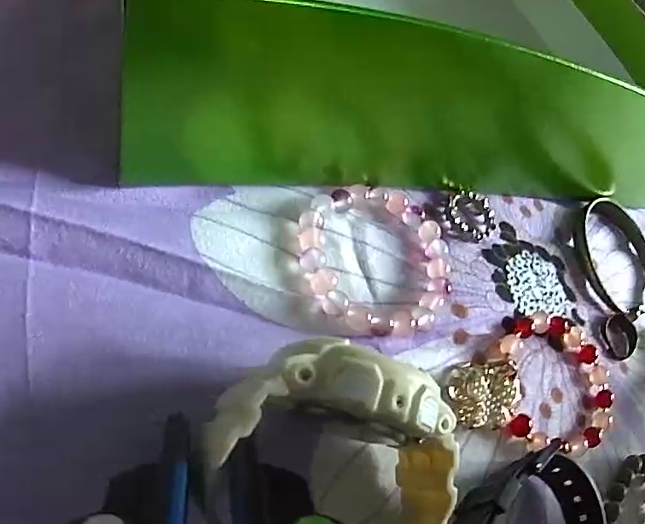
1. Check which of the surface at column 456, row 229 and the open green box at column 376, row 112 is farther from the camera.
surface at column 456, row 229
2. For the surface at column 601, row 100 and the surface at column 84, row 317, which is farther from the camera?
surface at column 601, row 100
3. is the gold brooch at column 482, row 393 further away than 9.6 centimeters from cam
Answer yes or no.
Yes
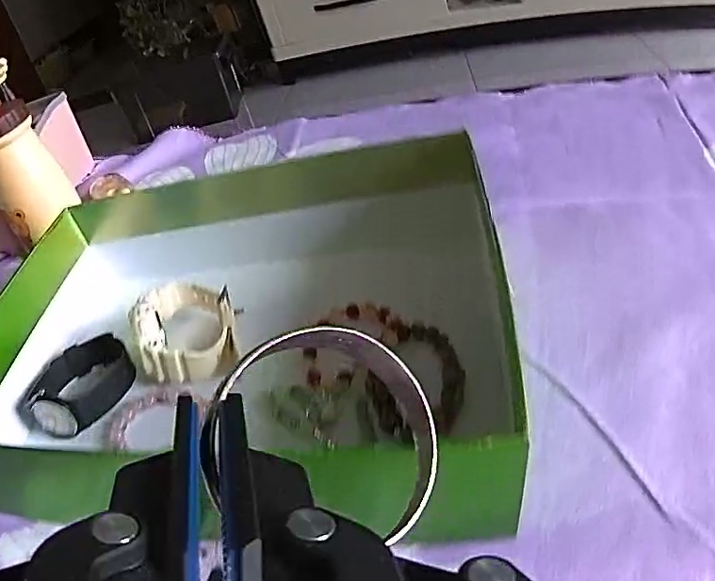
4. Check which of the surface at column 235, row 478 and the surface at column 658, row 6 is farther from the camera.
surface at column 658, row 6
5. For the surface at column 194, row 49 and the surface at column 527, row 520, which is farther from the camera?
surface at column 194, row 49
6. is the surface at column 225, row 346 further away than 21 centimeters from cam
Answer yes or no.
Yes
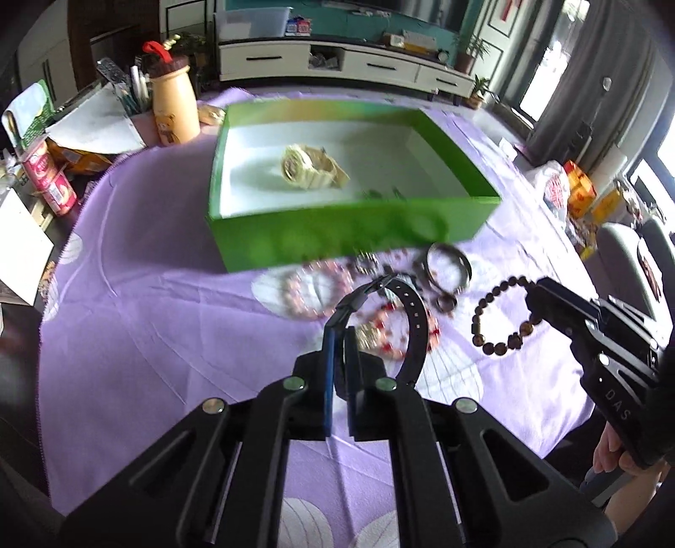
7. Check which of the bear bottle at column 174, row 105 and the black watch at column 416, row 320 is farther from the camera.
bear bottle
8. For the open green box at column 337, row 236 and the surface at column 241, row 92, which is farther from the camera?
surface at column 241, row 92
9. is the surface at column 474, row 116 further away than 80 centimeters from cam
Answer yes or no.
Yes
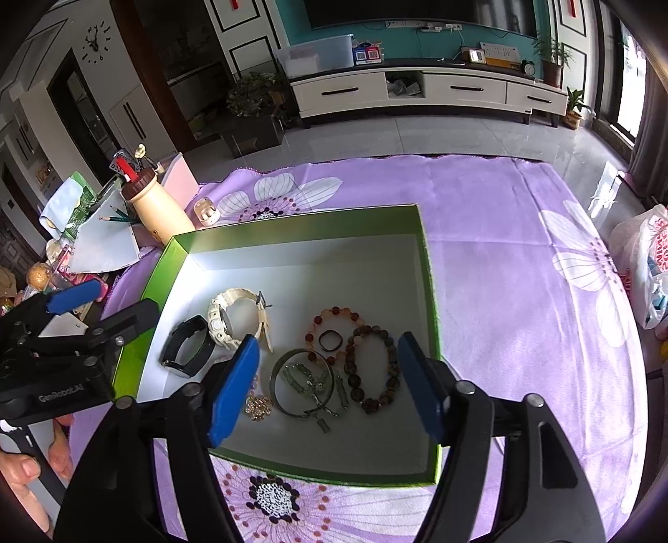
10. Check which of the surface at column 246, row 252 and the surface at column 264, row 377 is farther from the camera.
surface at column 246, row 252
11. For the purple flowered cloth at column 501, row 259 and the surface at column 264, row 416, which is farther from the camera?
purple flowered cloth at column 501, row 259
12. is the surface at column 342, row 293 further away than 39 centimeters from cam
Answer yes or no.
No
